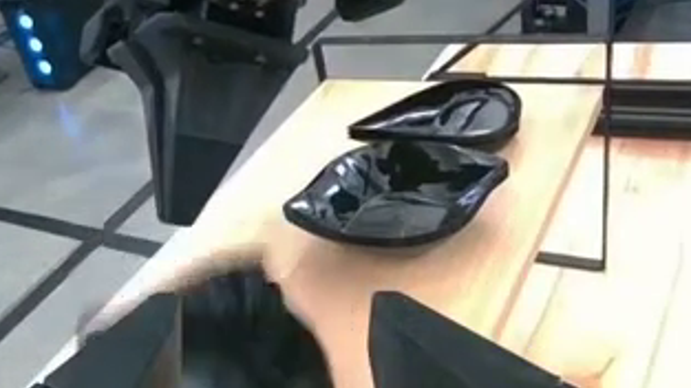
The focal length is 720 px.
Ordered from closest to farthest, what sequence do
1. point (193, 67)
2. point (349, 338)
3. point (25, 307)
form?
point (193, 67), point (349, 338), point (25, 307)

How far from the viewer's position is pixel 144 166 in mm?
2473

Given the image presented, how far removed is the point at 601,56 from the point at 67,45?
9.973 ft

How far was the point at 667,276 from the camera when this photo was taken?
1.773 feet

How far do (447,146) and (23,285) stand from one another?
190.1 centimetres

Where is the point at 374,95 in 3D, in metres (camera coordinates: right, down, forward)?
(0.018, -0.070, 0.527)

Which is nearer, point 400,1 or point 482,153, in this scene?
point 400,1

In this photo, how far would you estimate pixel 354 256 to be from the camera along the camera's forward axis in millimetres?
380

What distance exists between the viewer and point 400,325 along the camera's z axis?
96 mm

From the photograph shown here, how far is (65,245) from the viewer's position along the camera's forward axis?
2130 millimetres

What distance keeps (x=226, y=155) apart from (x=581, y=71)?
60.4 cm

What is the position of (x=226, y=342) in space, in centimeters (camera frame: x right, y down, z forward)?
(-4.9, 6.1, 28.9)

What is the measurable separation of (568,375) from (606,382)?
21 millimetres

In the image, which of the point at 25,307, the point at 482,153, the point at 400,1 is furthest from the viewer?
the point at 25,307

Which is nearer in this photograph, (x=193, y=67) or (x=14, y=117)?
(x=193, y=67)

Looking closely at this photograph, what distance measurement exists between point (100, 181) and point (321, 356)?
2.328 metres

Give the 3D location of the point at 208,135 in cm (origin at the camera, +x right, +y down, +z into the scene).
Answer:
(-5.3, -2.2, 27.1)

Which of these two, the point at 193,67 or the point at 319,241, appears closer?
the point at 193,67

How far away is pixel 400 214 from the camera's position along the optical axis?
35.9 centimetres

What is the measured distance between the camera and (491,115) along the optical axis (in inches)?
17.07

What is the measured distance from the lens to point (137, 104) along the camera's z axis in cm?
294.8

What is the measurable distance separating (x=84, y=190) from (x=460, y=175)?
224.3 centimetres

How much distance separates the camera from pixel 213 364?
0.925 ft
